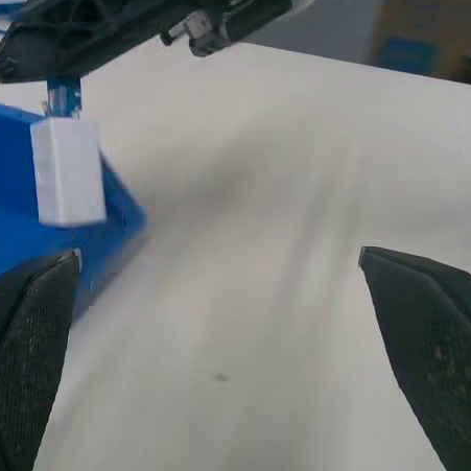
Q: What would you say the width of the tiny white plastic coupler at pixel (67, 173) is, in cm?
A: 2.2 cm.
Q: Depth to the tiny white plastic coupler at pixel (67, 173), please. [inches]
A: 5.5 in.
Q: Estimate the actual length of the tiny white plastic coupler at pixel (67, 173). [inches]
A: 1.5 in.
